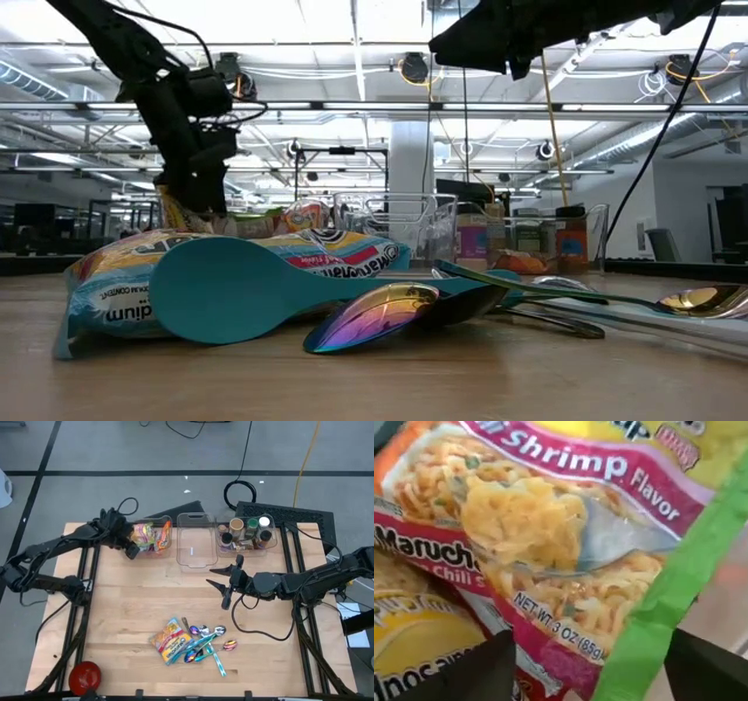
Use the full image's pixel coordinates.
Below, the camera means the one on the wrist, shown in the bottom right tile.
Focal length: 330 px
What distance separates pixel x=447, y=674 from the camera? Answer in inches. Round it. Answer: That's 3 in.
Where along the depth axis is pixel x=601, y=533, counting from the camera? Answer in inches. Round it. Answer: 4 in.
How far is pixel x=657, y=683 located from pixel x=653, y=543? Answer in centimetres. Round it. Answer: That's roughly 11 cm.
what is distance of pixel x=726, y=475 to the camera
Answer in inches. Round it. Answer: 4 in, roughly.
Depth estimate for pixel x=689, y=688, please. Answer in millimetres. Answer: It's roughly 86 mm from the lens.
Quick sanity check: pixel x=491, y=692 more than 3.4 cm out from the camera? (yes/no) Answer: yes
